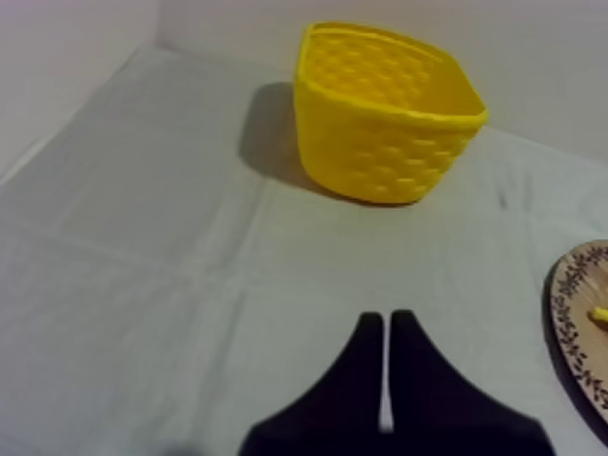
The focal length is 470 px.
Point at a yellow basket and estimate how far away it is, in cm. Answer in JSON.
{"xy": [390, 109], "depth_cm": 38.8}
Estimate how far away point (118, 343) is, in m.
0.283
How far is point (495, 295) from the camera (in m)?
0.420
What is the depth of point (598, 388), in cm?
34.7
